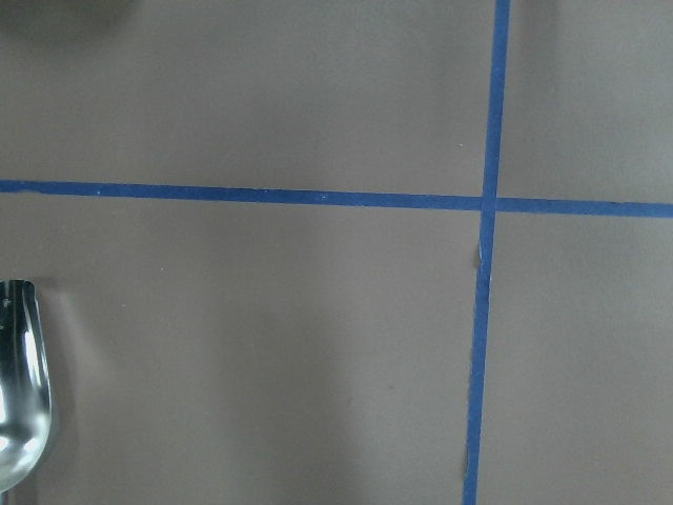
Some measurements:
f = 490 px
depth to pixel (568, 96) (inches): 13.4
pixel (256, 245) depth value (inches): 14.2
direct distance pixel (547, 266)–pixel (25, 397) (inches): 15.6
